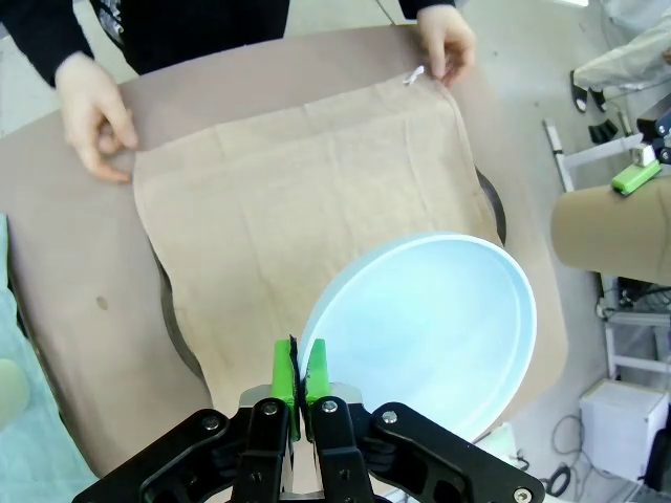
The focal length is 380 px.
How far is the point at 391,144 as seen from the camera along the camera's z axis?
1.440 ft

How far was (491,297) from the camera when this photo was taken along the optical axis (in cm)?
15.5

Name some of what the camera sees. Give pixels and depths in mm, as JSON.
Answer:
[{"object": "mat", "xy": [304, 200], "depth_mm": 417}]

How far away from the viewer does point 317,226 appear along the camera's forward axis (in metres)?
0.420

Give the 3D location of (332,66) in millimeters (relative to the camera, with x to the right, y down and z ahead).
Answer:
(7, -244, 441)

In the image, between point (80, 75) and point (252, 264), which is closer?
point (80, 75)

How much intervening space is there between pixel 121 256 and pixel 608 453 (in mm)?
2358

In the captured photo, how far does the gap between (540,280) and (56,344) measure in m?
0.647

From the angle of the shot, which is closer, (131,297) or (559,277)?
(131,297)

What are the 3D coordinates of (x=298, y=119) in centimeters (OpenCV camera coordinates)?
(-3.4, -16.3, 42.6)

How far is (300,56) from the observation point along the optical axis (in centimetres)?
43.1

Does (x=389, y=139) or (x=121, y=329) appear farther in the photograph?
(x=389, y=139)

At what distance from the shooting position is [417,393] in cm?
17.3

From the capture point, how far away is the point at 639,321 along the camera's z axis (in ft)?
4.666

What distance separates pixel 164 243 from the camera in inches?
14.61

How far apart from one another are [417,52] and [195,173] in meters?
0.347

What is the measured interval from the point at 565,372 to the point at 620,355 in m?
0.493

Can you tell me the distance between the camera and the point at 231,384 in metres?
0.382
